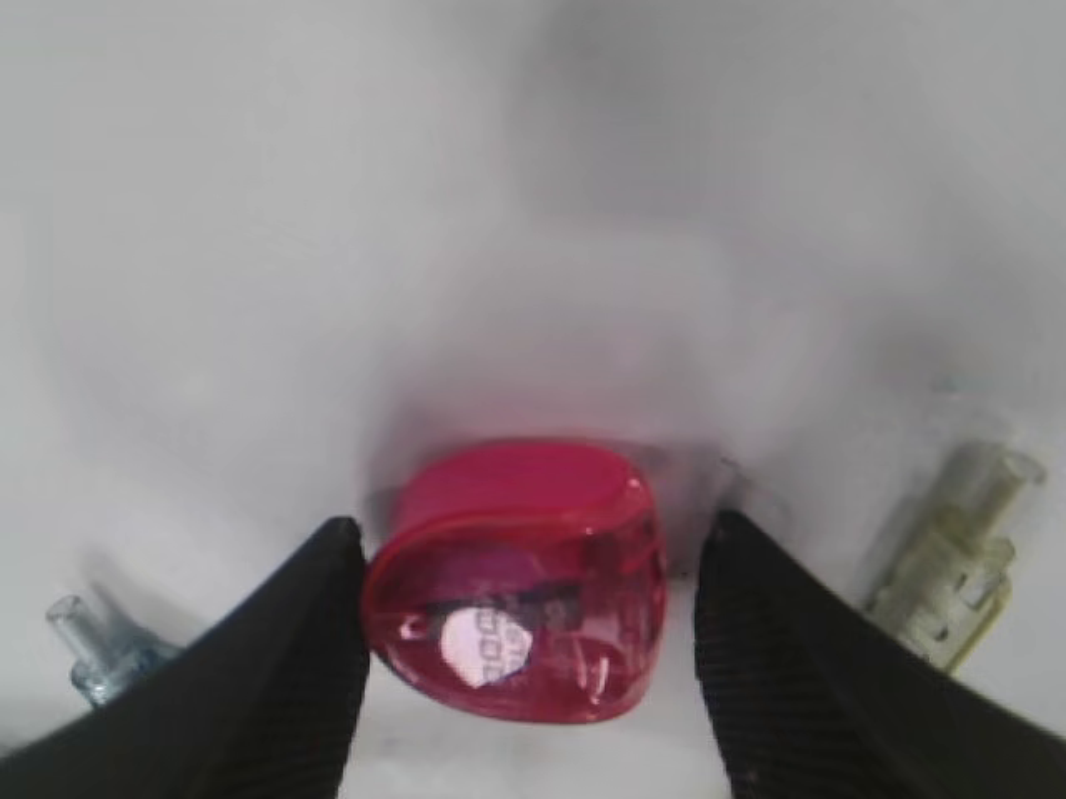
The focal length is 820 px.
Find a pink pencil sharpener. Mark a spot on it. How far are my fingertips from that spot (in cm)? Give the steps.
Where the fingertips would meet: pixel (528, 540), depth ≈ 12.1 cm
Pink pencil sharpener: pixel (518, 583), depth ≈ 10.7 cm
Ahead = object depth − fingertip depth = 10.7 − 12.1 = -1.4 cm
Right of the fingertips ≈ -0.1 cm
Down from the fingertips ≈ 0.3 cm
Distance = √(ahead² + right² + down²) = √((-1.4)² + (-0.1)² + 0.3²) = 1.4 cm
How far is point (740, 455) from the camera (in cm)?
11.4
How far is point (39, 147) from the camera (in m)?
0.104
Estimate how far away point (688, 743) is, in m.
0.141
